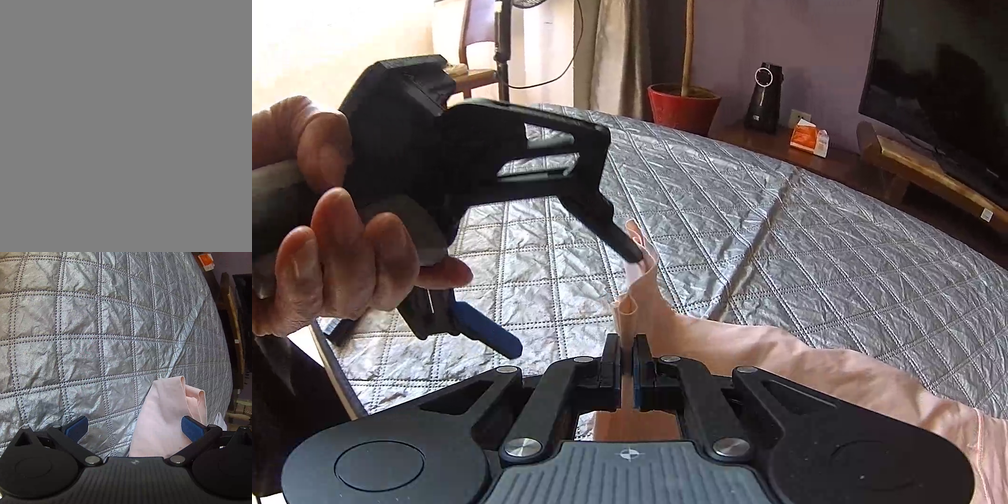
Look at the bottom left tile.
The depth of the silver quilted bedspread near column 100, row 333 is 165 millimeters.
Looking at pixel column 121, row 432 and pixel column 43, row 455, the one further back is pixel column 121, row 432.
Between pixel column 20, row 381 and pixel column 194, row 288, the one that comes first in depth is pixel column 20, row 381.
Comparing how far pixel column 26, row 405 and pixel column 122, row 273 are from the camera, the farther is pixel column 122, row 273.
In camera coordinates, pixel column 20, row 353 has a depth of 111 millimeters.
